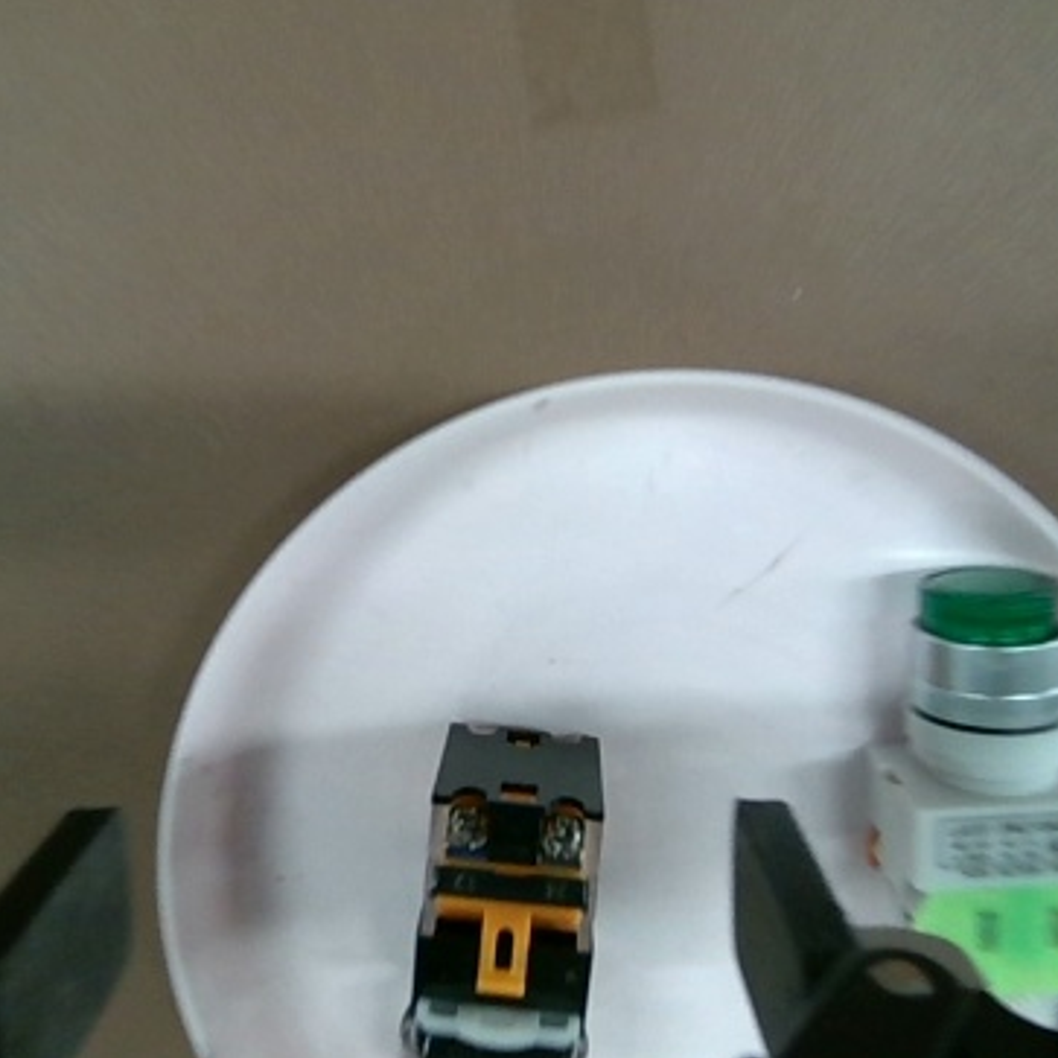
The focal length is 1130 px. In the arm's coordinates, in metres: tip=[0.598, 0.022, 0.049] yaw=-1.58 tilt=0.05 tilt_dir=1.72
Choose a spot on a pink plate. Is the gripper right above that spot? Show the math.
Pink plate: pixel (526, 531)
Going straight down, the gripper lands at: (456, 741)
Offset right in the image: about 0.013 m
Offset up in the image: about 0.035 m
Image right, in the arm's axes = (cos(yaw), sin(yaw)) = (cos(-1.58), sin(-1.58)) = (-0.009, -1.000)
Image up, in the arm's axes = (-sin(yaw), cos(yaw)) = (1.000, -0.009)
Move = offset right * image right + offset up * image up = 0.013 * (-0.009, -1.000) + 0.035 * (1.000, -0.009) = (0.035, -0.013) m
Target = tip + move = (0.598, 0.022) + (0.035, -0.013) = (0.633, 0.009) m
Distance to move = sqrt(0.035^2 + (-0.013)^2) = 0.037 m
Lined up (within 0.02 m)? 0.037 >= 0.02, so no
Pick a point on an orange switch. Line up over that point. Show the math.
Orange switch: pixel (508, 910)
Going straight down, the gripper lands at: (456, 741)
Offset right in the image: about 0.010 m
Offset up in the image: about -0.020 m
Image right, in the arm's axes = (cos(yaw), sin(yaw)) = (cos(-1.58), sin(-1.58)) = (-0.009, -1.000)
Image up, in the arm's axes = (-sin(yaw), cos(yaw)) = (1.000, -0.009)
Move = offset right * image right + offset up * image up = 0.010 * (-0.009, -1.000) + (-0.020) * (1.000, -0.009) = (-0.020, -0.010) m
Target = tip + move = (0.598, 0.022) + (-0.020, -0.010) = (0.578, 0.012) m
Distance to move = sqrt((-0.020)^2 + (-0.010)^2) = 0.022 m
Lined up already (within 0.02 m)? 0.022 >= 0.02, so no
